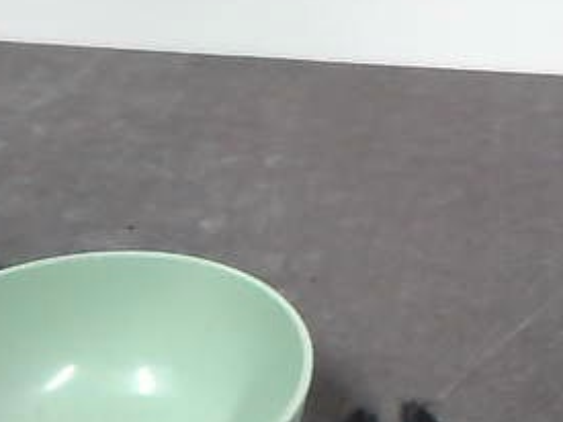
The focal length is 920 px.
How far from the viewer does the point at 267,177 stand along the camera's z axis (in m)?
0.54

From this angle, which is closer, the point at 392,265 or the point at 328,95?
the point at 392,265

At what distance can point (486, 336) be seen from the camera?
39.5cm

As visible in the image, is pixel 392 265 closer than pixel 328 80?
Yes

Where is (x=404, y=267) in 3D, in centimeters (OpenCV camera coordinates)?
(6.0, 2.8, 44.8)

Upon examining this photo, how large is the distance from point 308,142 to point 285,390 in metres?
0.30

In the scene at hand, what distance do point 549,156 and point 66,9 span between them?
399 millimetres

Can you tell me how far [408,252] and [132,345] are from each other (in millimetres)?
158

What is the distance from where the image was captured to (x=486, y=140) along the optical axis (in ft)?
1.95

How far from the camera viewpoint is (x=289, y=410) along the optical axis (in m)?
0.27

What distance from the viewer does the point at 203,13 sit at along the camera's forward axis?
0.73 meters

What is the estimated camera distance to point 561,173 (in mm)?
546

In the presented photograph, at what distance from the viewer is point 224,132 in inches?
23.73

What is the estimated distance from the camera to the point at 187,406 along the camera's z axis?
1.159ft

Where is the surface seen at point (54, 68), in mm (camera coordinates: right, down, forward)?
(-166, -105, 710)

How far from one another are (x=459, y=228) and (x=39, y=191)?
23.0 cm

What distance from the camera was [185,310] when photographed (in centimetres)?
35.6

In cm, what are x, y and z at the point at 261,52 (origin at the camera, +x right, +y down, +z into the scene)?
(-1.6, -12.6, 73.9)

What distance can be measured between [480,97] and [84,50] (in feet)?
1.03

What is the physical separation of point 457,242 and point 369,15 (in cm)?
29.4
